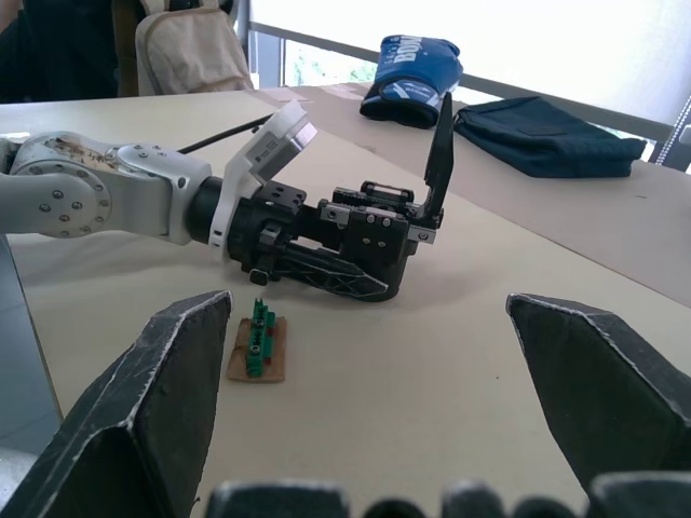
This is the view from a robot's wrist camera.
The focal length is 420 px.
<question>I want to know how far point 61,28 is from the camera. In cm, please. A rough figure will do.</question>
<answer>89 centimeters</answer>
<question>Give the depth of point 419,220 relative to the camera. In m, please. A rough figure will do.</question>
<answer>0.27 meters</answer>
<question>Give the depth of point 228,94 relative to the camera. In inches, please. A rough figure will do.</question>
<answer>30 inches</answer>
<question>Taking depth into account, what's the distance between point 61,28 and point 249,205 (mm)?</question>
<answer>939 millimeters</answer>
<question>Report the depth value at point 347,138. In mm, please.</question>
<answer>615 millimeters</answer>
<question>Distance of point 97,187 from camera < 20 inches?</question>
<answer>Yes</answer>
